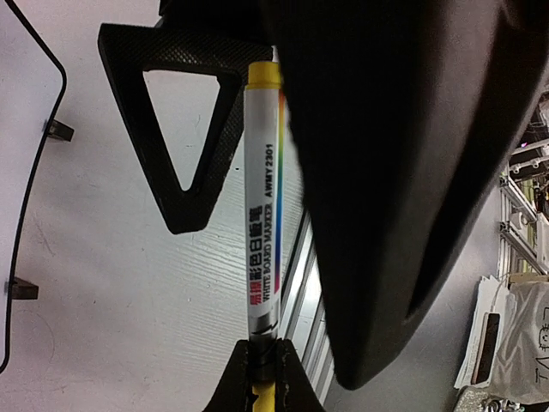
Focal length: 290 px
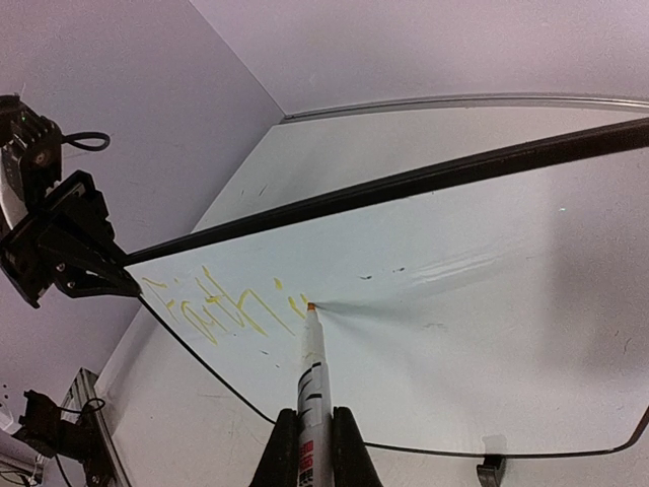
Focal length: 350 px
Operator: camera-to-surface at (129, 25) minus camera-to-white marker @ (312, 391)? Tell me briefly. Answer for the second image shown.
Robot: 42.9 centimeters farther.
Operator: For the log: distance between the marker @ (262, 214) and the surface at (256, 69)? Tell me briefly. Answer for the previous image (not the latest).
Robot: Approximately 3.8 centimeters.
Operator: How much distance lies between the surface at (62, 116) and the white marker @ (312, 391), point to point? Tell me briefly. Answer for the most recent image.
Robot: I'd say 66.8 centimeters.
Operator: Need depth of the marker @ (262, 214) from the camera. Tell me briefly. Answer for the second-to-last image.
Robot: I'd say 7.6 centimeters.
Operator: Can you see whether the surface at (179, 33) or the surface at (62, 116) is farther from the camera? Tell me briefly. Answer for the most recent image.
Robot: the surface at (179, 33)
